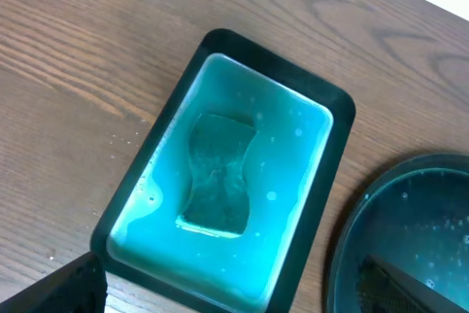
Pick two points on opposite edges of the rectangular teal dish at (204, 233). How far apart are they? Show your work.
Real size: about 28.7 cm
Opposite edges: (178, 301), (285, 61)
Apparent size = sqrt((285 - 178)^2 + (301 - 61)^2) = 263 px
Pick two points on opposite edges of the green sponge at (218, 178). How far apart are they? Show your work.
Real size: about 11.7 cm
Opposite edges: (210, 235), (227, 117)
Apparent size = sqrt((227 - 210)^2 + (235 - 117)^2) = 119 px
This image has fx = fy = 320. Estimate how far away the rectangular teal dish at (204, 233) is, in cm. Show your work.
Distance = focal length * real size / apparent size = 320 * 28.7 / 263 = 34.9 cm
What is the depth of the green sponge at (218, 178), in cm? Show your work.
Distance = focal length * real size / apparent size = 320 * 11.7 / 119 = 31.5 cm
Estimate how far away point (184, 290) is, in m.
0.305
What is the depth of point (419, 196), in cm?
38.2
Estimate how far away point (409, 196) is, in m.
0.379
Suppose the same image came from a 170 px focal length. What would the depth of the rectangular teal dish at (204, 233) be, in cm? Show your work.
Distance = focal length * real size / apparent size = 170 * 28.7 / 263 = 18.6 cm
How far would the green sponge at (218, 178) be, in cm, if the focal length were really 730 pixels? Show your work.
Distance = focal length * real size / apparent size = 730 * 11.7 / 119 = 71.8 cm
